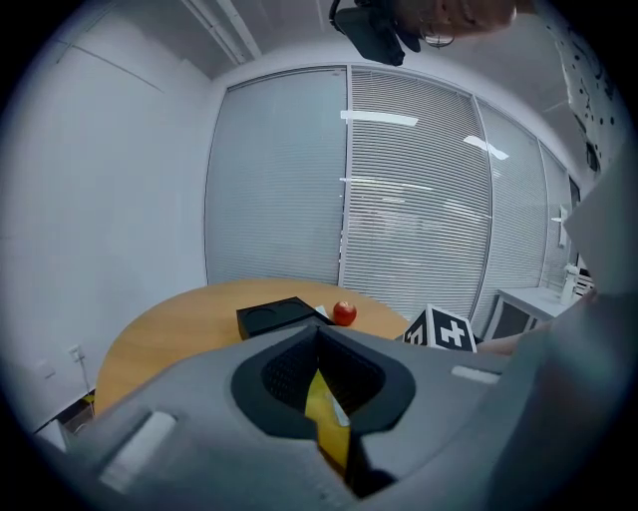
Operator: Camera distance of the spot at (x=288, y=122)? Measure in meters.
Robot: Around 0.844 meters
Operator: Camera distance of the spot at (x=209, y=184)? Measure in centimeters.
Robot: Around 98.8 centimeters
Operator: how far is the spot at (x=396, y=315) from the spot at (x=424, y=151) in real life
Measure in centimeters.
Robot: Around 102.4 centimeters
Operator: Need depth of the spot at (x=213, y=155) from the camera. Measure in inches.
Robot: Around 37.3 inches
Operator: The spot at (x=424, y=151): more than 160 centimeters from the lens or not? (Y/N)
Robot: N
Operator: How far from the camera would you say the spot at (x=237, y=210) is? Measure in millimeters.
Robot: Around 986 millimeters
